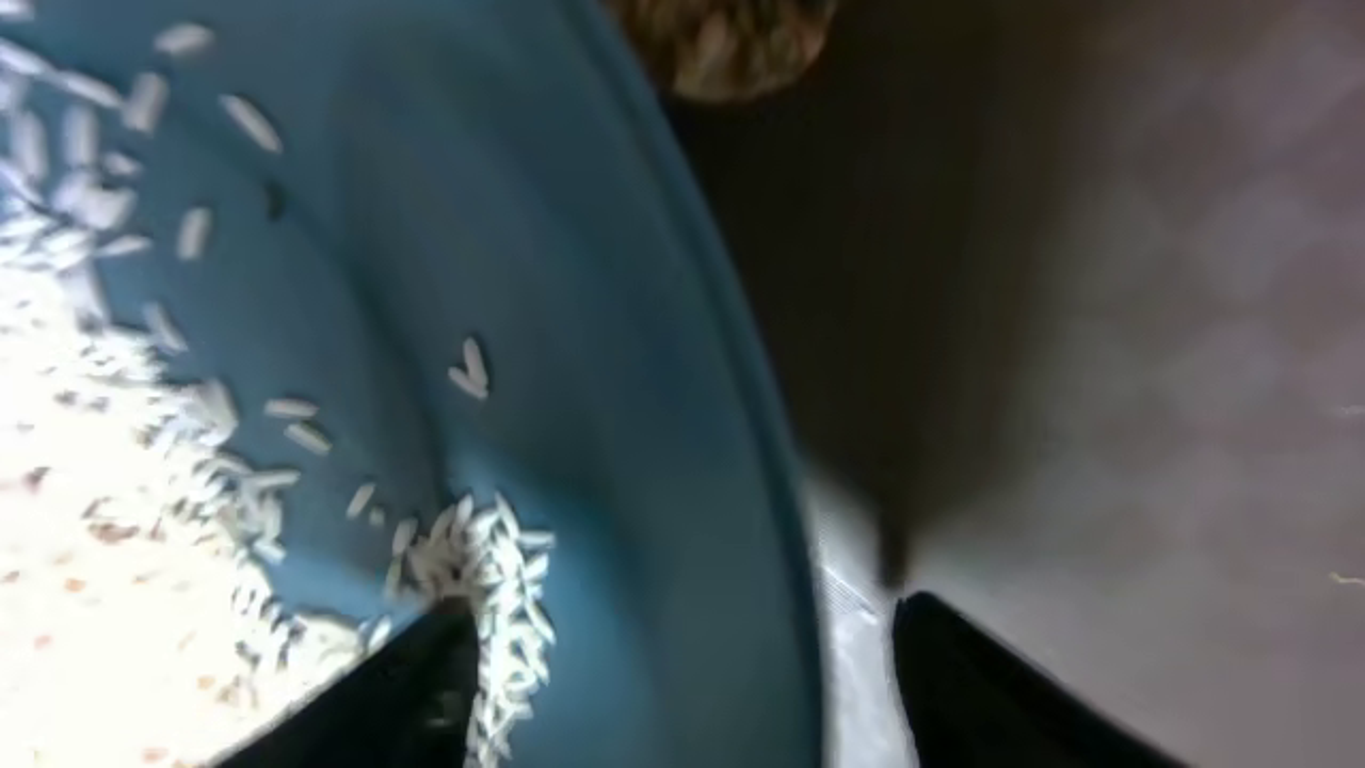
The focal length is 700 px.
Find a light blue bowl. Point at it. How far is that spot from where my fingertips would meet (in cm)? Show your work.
Where the fingertips would meet: at (681, 630), depth ≈ 9.5 cm
Light blue bowl: at (495, 220), depth ≈ 7.9 cm
Ahead = object depth − fingertip depth = 7.9 − 9.5 = -1.6 cm
Right of the fingertips ≈ -2.1 cm
Down from the fingertips ≈ -5.2 cm
Distance = √(ahead² + right² + down²) = √((-1.6)² + (-2.1)² + (-5.2)²) = 5.8 cm
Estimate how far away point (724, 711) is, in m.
0.100
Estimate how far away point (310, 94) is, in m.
0.074
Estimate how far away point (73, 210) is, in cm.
7.9
